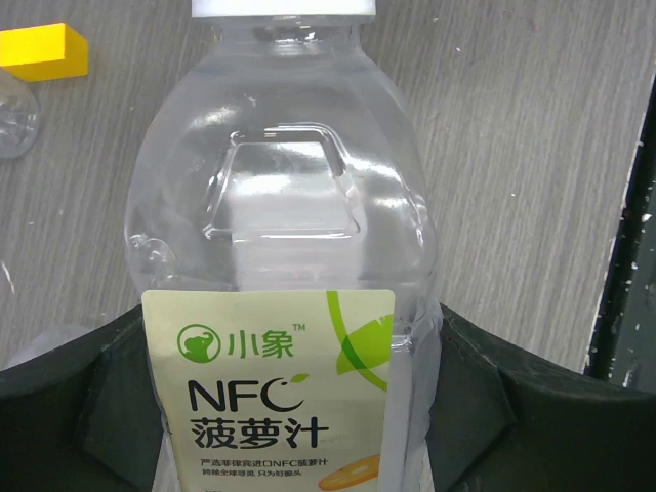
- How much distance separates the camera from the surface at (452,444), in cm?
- 10.6 cm.
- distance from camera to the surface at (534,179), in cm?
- It's about 26.1 cm away.
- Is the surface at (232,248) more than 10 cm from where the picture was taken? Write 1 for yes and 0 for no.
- 0
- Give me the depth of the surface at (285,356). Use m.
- That's 0.092 m.
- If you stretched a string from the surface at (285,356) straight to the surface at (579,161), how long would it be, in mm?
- Best guess: 236 mm.
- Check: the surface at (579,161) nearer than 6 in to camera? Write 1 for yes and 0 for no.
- 0
